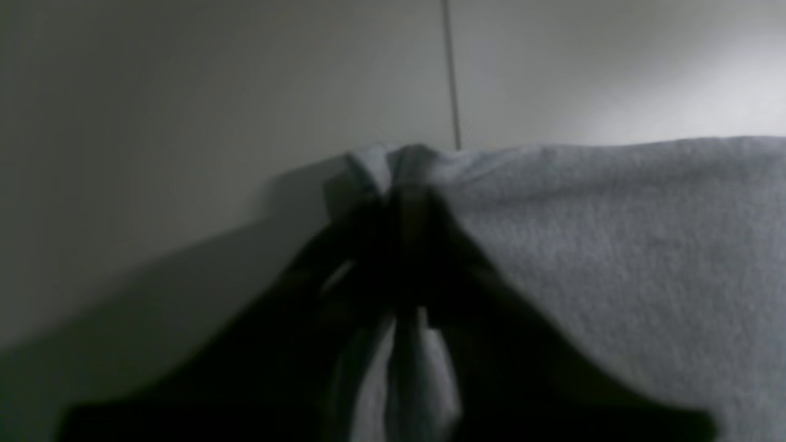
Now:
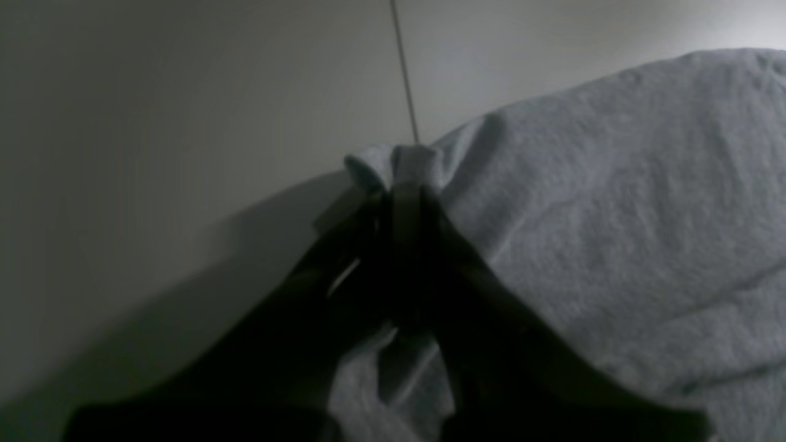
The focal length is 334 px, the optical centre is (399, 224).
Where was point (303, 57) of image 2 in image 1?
[356, 95]
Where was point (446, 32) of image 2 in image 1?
[511, 82]
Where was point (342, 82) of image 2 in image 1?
[397, 129]
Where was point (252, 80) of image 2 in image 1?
[298, 117]
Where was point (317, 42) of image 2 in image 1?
[373, 79]
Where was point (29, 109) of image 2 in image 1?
[35, 124]
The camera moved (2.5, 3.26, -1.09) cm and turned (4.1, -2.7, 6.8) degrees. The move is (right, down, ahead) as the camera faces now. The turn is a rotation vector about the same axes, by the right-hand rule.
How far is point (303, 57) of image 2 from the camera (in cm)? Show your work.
In image 1: (356, 95)
Lens distortion: small
With the camera's turn undone = (356, 95) rotated by (-4.1, 2.7, -6.8) degrees = (360, 127)
Parallax in y = 127 - 57 = 70 px
Pixels from centre = 127 - 224 = -97 px
Depth = (focal length * move down - pixels from centre * move ahead) / parallax = (334 * 3.26 - (-97) * (-1.09)) / 70 = (1088.84 - 105.73) / 70 = 983.11 / 70 = 14.0 cm
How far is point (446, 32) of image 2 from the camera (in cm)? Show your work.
In image 1: (511, 82)
Lens distortion: small
With the camera's turn undone = (511, 82) rotated by (-4.1, 2.7, -6.8) degrees = (509, 95)
Parallax in x = 509 - 446 = 63 px
Pixels from centre = 509 - 399 = 110 px
Depth = (focal length * move right - pixels from centre * move ahead) / parallax = (334 * 2.5 - 110 * (-1.09)) / 63 = (835 - (-119.9)) / 63 = 954.9 / 63 = 15.2 cm
